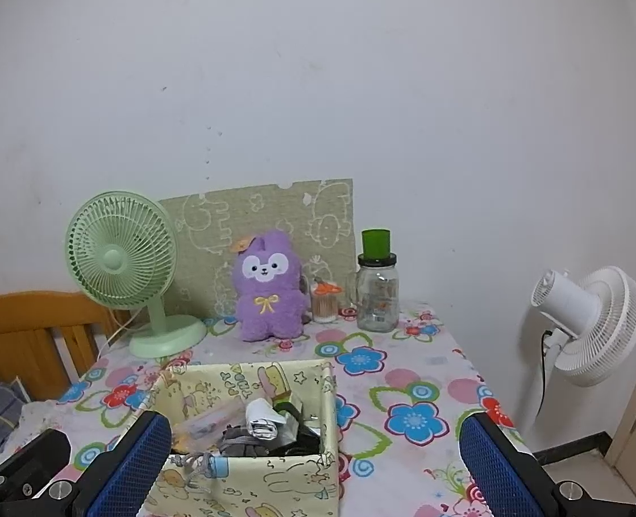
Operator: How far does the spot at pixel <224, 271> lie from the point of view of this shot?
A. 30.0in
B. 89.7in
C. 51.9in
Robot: A. 30.0in
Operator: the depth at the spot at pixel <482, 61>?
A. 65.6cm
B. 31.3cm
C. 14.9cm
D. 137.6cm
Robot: A. 65.6cm
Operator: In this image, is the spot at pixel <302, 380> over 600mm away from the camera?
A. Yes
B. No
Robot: B. No
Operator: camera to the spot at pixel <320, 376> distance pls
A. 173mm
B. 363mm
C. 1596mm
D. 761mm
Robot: B. 363mm
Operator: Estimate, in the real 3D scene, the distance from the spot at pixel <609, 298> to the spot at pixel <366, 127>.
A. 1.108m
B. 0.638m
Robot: B. 0.638m
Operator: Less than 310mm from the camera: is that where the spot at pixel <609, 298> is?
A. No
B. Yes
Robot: A. No
